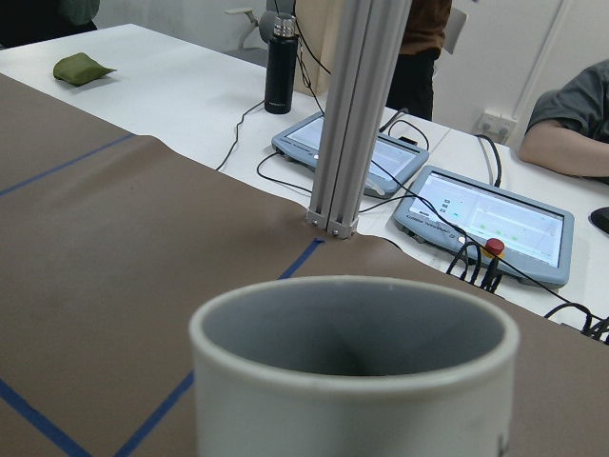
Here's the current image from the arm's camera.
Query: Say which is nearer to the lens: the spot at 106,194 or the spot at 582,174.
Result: The spot at 106,194.
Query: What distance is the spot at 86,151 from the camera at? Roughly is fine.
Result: Approximately 0.72 meters.
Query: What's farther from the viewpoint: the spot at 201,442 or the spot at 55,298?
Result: The spot at 55,298.
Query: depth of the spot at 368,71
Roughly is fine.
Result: Approximately 0.48 meters.
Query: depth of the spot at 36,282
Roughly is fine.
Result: Approximately 0.49 meters.
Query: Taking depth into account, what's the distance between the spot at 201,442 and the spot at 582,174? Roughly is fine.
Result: Approximately 1.19 meters.
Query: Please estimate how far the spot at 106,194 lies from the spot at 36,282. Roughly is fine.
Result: Approximately 0.19 meters.
